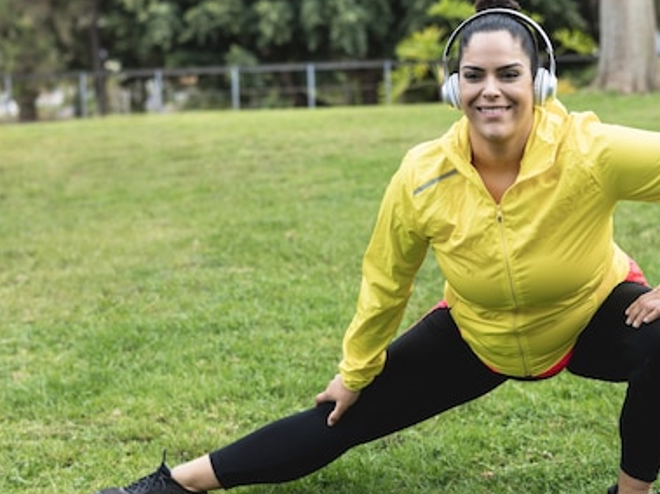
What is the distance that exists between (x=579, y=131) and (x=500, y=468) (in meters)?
1.62

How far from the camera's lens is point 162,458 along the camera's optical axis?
4.41m

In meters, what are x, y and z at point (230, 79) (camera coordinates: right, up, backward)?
(-2.29, 3.90, -25.70)

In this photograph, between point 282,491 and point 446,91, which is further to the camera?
point 282,491

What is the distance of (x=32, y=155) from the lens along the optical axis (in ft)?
46.9

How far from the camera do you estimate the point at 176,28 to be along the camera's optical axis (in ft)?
88.4

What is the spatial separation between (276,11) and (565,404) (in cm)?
2178

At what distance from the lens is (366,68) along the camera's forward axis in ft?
84.9

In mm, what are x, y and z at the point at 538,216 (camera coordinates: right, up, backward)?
(647, 95, -3348)

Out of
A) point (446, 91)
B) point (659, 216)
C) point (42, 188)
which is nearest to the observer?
point (446, 91)

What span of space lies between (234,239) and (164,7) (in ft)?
62.0

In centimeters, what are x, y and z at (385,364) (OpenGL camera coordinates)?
(20, -42, -384)

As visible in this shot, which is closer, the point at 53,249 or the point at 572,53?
the point at 53,249

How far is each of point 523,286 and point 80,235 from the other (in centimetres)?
660

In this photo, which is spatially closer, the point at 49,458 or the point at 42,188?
the point at 49,458

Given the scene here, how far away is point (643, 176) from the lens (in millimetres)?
3312

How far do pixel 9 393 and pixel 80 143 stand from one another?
32.8 ft

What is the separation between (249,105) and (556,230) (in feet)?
73.4

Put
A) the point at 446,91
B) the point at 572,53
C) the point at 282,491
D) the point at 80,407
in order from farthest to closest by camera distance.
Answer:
the point at 572,53, the point at 80,407, the point at 282,491, the point at 446,91

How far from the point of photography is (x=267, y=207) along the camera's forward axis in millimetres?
9847

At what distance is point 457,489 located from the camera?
4185 mm

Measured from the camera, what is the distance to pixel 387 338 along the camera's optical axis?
3727 millimetres

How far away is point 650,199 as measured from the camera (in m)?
3.41
